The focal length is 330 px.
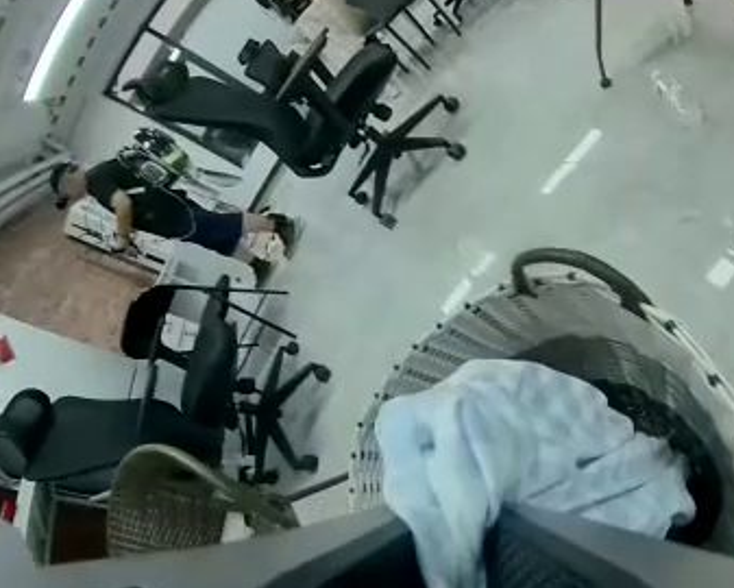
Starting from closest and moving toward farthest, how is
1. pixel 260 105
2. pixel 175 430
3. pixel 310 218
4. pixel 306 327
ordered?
pixel 175 430 < pixel 260 105 < pixel 306 327 < pixel 310 218

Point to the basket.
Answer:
[732, 451]

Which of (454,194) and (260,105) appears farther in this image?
(260,105)

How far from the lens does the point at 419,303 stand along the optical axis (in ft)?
3.402

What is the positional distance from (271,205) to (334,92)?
2.786m

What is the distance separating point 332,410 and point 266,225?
62.74 inches

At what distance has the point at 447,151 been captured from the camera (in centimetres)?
118.3

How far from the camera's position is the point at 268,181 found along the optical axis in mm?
4520

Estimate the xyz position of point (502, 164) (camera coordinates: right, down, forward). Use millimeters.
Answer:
(414, -434, 983)

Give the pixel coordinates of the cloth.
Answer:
(506, 462)

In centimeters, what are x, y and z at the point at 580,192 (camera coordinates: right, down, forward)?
(51.4, -27.5, 70.1)

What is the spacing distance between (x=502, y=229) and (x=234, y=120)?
969mm

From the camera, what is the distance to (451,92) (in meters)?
1.508

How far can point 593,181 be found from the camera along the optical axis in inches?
26.81

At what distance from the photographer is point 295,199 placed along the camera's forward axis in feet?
9.775

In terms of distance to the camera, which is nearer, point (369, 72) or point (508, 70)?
point (369, 72)

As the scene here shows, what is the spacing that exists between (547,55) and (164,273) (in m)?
3.185

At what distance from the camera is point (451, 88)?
5.025 ft

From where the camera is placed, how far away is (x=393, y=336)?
3.551 feet
